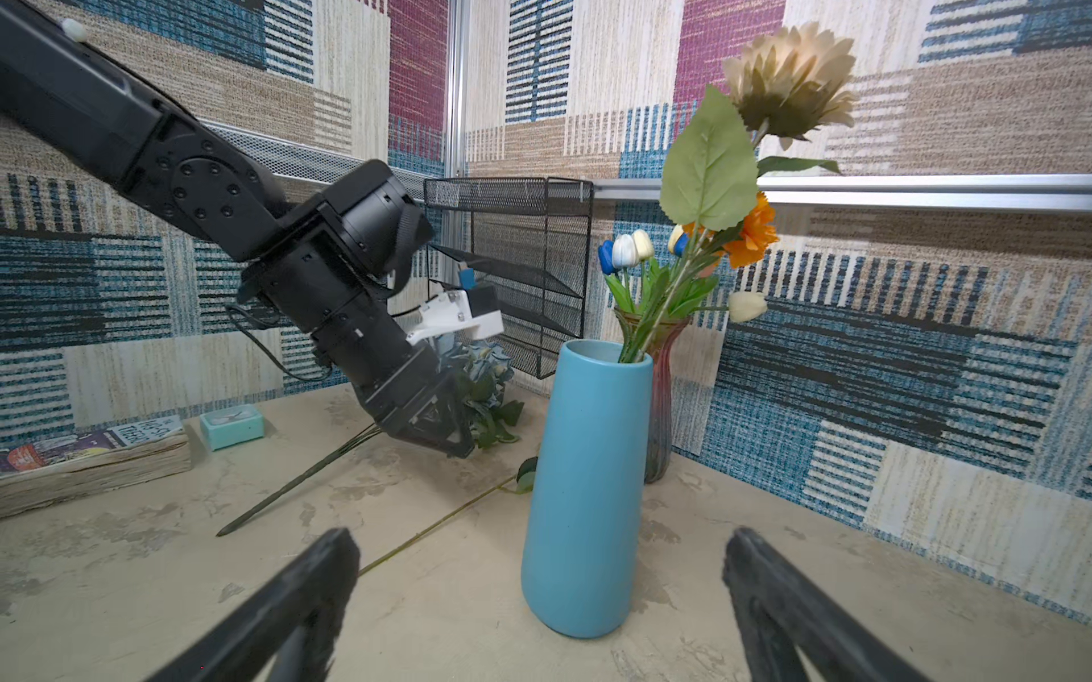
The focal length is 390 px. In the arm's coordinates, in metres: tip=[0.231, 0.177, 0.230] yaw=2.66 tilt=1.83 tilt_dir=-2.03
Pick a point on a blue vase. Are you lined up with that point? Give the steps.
Blue vase: at (589, 479)
Spot straight below the gripper: below the picture
Offset right in the picture: about 0.047 m
Offset up in the picture: about 0.173 m
Picture right, in the arm's axes = (cos(yaw), sin(yaw)) = (cos(2.66), sin(2.66)) = (-0.886, 0.463)
Picture up, in the arm's axes = (-sin(yaw), cos(yaw)) = (-0.463, -0.886)
Move = offset right * picture right + offset up * picture up = 0.047 * (-0.886, 0.463) + 0.173 * (-0.463, -0.886) = (-0.122, -0.132) m
Goal = tip + move = (0.231, 0.177) + (-0.122, -0.132) = (0.109, 0.045) m
Distance to move = sqrt((-0.122)^2 + (-0.132)^2) = 0.180 m
Lined up (within 0.02 m)? 0.180 >= 0.02, so no
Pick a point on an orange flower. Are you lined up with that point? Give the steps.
Orange flower: at (745, 252)
Spot straight below the gripper: below the picture
Offset right in the picture: about 0.170 m
Offset up in the picture: about 0.245 m
Picture right, in the arm's axes = (cos(yaw), sin(yaw)) = (cos(2.66), sin(2.66)) = (-0.886, 0.463)
Picture up, in the arm's axes = (-sin(yaw), cos(yaw)) = (-0.463, -0.886)
Move = offset right * picture right + offset up * picture up = 0.170 * (-0.886, 0.463) + 0.245 * (-0.463, -0.886) = (-0.264, -0.138) m
Goal = tip + move = (0.231, 0.177) + (-0.264, -0.138) = (-0.033, 0.039) m
Distance to move = sqrt((-0.264)^2 + (-0.138)^2) = 0.298 m
Lined up (within 0.02 m)? 0.298 >= 0.02, so no
